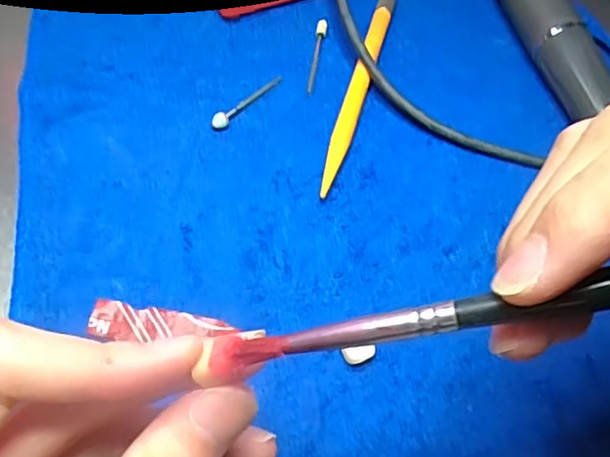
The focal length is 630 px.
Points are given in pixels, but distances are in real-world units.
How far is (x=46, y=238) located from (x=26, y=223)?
1.1cm

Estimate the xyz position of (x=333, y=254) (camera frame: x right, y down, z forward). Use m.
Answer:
(0.011, 0.010, 0.249)

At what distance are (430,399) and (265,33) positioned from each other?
18.9cm

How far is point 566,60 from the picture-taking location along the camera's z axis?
0.28 metres

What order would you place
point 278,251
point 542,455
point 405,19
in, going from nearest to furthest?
1. point 542,455
2. point 278,251
3. point 405,19

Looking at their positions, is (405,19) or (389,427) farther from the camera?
(405,19)

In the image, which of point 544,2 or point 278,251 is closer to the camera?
point 278,251

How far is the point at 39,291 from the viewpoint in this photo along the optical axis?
0.763 ft

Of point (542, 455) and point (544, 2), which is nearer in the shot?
point (542, 455)

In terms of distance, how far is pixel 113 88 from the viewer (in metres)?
0.28

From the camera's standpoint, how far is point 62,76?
28.2 centimetres

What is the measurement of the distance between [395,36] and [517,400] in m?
0.18

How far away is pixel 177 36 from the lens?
1.001ft

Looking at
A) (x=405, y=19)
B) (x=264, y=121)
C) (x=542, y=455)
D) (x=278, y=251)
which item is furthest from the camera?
(x=405, y=19)

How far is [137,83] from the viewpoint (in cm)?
28.8

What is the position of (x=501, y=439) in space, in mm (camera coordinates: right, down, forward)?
(68, 74, 219)

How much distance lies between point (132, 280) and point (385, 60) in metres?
0.16

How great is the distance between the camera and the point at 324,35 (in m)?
0.31

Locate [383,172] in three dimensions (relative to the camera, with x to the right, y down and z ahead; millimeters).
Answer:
(33, -24, 269)

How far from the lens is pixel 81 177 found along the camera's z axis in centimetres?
26.0

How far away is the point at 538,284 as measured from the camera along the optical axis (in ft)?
0.37

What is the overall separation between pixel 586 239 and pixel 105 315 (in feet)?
0.57

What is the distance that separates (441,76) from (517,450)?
173 mm
